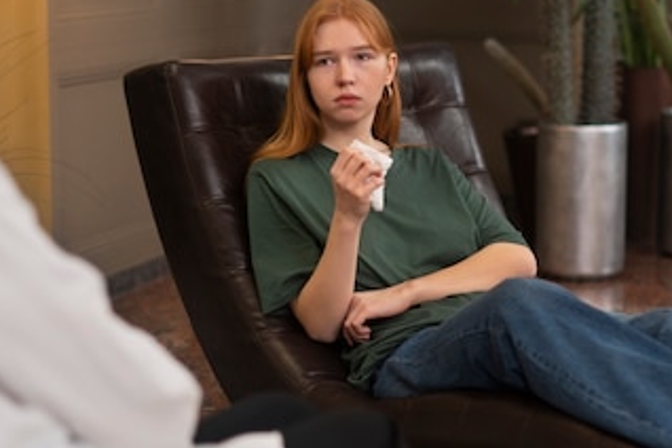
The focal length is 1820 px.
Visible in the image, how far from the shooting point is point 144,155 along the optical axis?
3.21 metres

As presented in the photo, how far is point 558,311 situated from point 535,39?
412 centimetres

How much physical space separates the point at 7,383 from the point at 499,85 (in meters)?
5.29

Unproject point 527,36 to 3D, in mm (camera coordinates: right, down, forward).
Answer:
(702, -686, 6672)

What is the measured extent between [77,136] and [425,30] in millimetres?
2071

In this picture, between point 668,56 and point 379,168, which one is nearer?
point 379,168

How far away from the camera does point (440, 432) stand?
272 centimetres

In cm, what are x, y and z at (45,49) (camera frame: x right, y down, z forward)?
(-78, -47, 490)

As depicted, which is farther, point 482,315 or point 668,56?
point 668,56

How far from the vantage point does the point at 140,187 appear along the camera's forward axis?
5.53 m

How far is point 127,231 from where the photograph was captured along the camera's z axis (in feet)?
17.8

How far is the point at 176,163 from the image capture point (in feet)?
10.4

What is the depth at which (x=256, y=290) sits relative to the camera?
307cm

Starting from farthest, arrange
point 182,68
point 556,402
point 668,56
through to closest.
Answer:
point 668,56
point 182,68
point 556,402

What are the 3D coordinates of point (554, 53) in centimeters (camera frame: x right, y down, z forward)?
(67, -52, 560)

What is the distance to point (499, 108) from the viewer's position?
674cm

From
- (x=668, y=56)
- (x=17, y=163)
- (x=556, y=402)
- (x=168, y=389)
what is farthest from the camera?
(x=668, y=56)

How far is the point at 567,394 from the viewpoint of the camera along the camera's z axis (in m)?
2.60

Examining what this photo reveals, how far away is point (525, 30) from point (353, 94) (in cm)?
370

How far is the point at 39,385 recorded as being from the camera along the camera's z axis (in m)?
1.54

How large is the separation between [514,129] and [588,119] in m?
0.35

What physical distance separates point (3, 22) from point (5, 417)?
10.8 feet

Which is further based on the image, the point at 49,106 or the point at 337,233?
the point at 49,106
